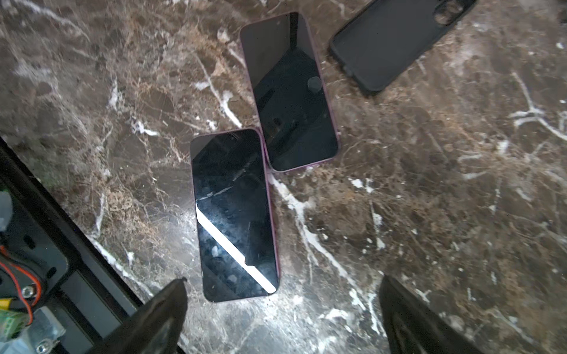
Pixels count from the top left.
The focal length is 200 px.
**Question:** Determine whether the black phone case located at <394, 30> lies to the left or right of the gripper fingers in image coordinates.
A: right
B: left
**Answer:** A: right

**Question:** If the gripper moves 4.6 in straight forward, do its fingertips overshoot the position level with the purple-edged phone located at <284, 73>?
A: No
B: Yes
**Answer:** A: No

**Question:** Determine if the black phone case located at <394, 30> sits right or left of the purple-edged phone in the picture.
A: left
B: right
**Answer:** B: right

